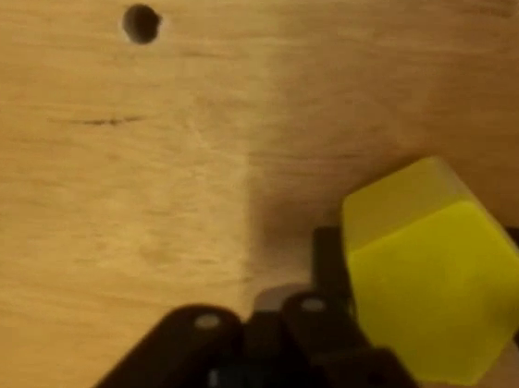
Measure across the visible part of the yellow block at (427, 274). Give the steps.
True size ~ 5.1 cm
Endpoints: (355, 191), (499, 355)
Size in the image = sqrt((499 - 355)**2 + (355 - 191)**2) = 218 px
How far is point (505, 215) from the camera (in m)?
0.171
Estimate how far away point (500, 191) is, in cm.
17.0
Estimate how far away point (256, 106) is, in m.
0.172
